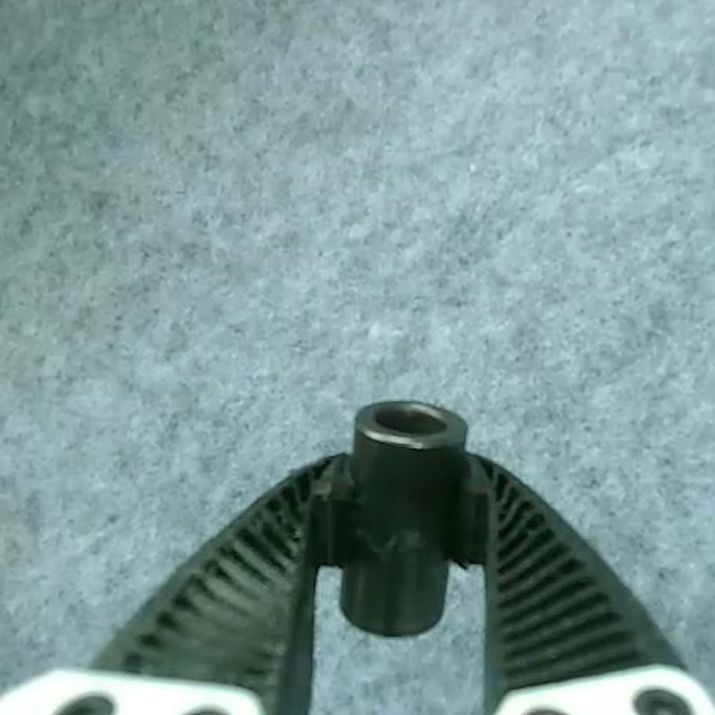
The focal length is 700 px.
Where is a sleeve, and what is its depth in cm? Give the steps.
Position in the image: (395, 558)
Edges: (404, 402), (404, 635)
Span in the image = 635 − 402 = 233 px
Physical span ≈ 3.8 cm
Depth = focal length × physical span / span in the image = 700 × 3.8 / 233 = 11.4 cm
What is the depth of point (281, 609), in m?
0.086
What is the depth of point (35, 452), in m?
0.204
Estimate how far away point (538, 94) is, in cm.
17.5
